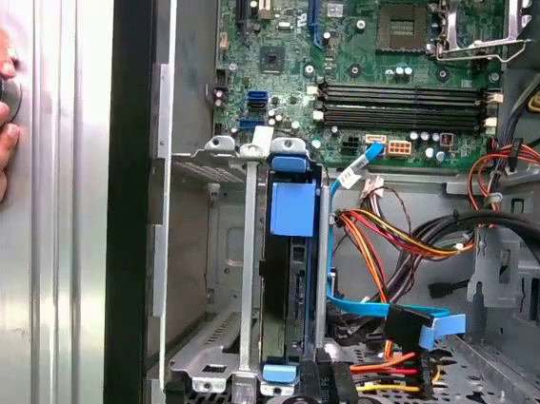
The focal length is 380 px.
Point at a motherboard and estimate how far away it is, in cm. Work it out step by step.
Pixel: (346, 75)
Opposite edges: (215, 85), (500, 85)
Size in the image = 500 − 215 = 285 px
True size ≈ 24.2 cm
Distance from the camera = focal length × true size / size in the image = 380 × 24.2 / 285 = 32.3 cm
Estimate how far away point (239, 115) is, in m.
0.32
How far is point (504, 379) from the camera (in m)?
0.23
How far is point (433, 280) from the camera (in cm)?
34.0
